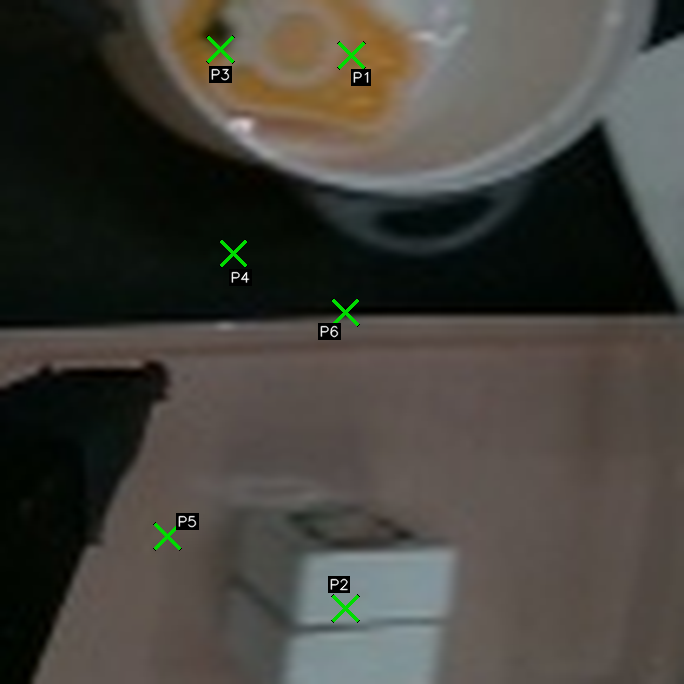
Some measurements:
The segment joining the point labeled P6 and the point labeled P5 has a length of 3.3 in.
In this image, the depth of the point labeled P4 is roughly 13.1 in.
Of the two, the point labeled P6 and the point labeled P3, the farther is the point labeled P6.
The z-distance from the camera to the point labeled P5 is 13.4 in.
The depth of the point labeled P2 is 12.6 in.
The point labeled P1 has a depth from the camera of 12.2 in.
